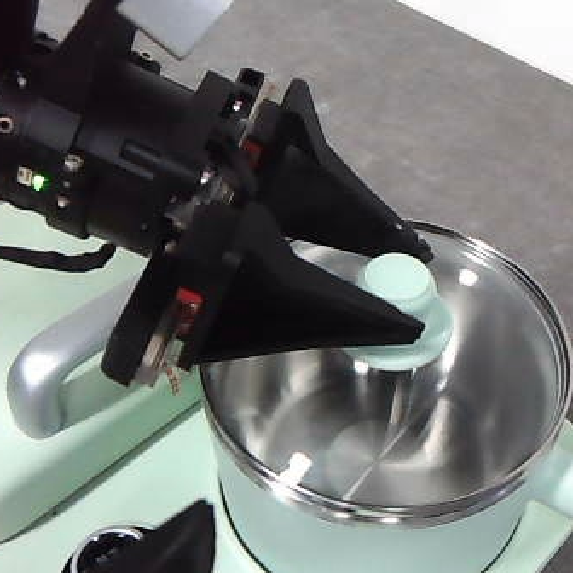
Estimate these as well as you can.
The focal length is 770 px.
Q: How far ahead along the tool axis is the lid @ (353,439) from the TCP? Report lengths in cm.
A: Roughly 21.2 centimeters ahead of the tips.
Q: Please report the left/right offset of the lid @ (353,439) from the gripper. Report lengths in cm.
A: It's 2.2 centimeters left.
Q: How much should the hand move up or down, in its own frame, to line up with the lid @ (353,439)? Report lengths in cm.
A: It's 10.1 centimeters down.
